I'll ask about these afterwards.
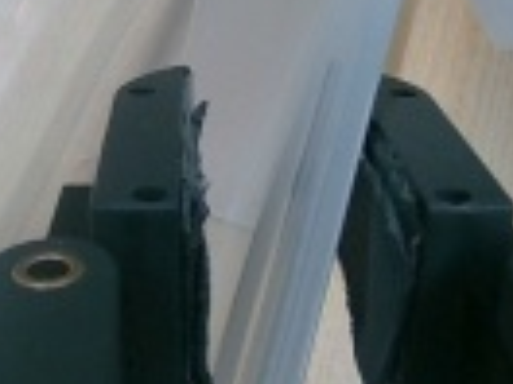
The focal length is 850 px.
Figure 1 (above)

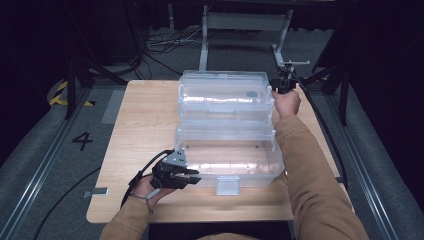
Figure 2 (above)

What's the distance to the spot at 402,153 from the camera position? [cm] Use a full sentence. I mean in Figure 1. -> Seen from the camera, the spot at 402,153 lies at a depth of 9.0 cm.
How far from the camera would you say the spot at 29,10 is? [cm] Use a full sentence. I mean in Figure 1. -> Along the camera's viewing axis, the spot at 29,10 is 19.8 cm out.
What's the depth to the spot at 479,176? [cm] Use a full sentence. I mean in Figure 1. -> The picture puts the spot at 479,176 at a depth of 8.7 cm.
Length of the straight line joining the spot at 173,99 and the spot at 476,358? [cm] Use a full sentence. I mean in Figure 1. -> distance from the spot at 173,99 to the spot at 476,358 is roughly 4.8 cm
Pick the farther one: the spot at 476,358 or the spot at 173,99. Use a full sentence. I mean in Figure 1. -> Out of the spot at 476,358 and the spot at 173,99, the one further from the camera is the spot at 173,99.
